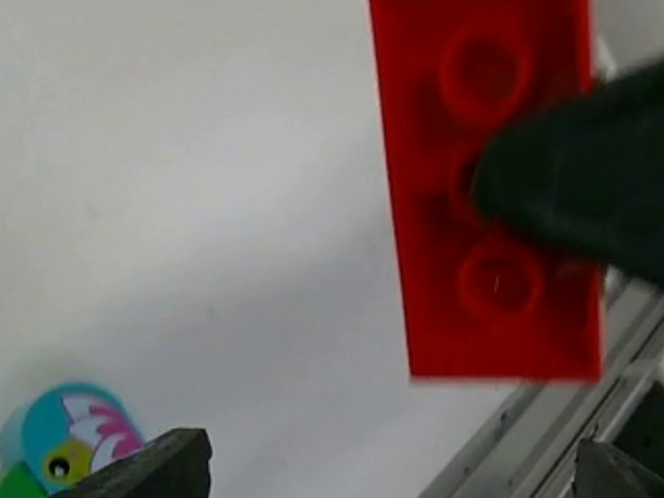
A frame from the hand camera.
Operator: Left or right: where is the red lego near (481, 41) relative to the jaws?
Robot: right
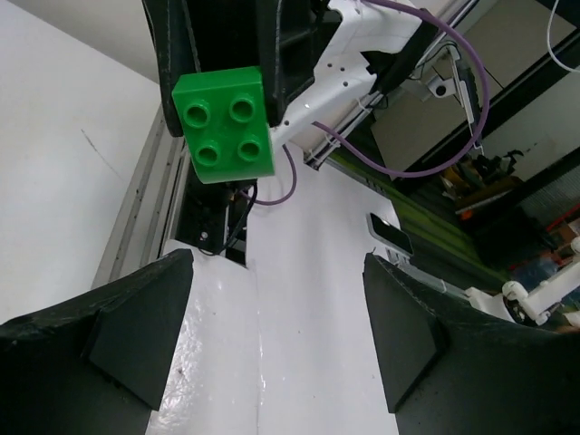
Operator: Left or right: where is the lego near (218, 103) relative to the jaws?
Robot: left
